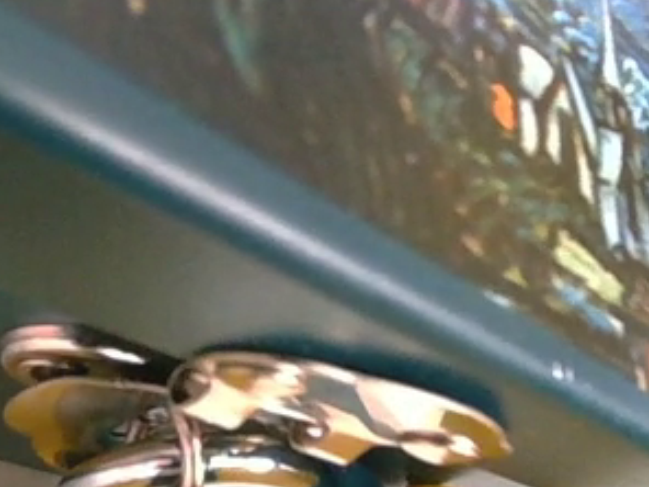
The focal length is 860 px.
I'd like to know which is nearer the camera: the spot at <163, 466> or the spot at <169, 12>.
Checking the spot at <163, 466> against the spot at <169, 12>, the one with less depth is the spot at <169, 12>.
Camera-to-spot at <44, 415> range? No need to be exact.
From the lens, the spot at <44, 415> is about 0.07 m away.
Estimate the extra distance from the camera to the spot at <310, 466> compared with the spot at <386, 163>. No need to be exact.
The depth of the spot at <310, 466> exceeds that of the spot at <386, 163> by 0.02 m.
